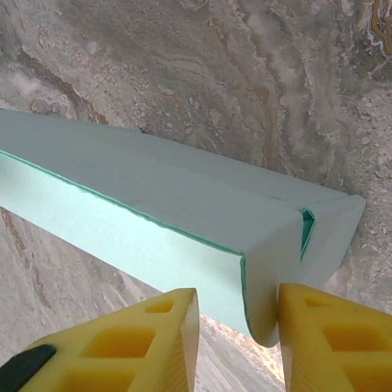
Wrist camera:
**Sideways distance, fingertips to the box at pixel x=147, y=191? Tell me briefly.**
2.5 centimeters left, roughly.

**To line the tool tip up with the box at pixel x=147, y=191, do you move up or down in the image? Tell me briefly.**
Up from the camera's view.

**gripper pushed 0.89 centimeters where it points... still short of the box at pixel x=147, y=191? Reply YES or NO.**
YES

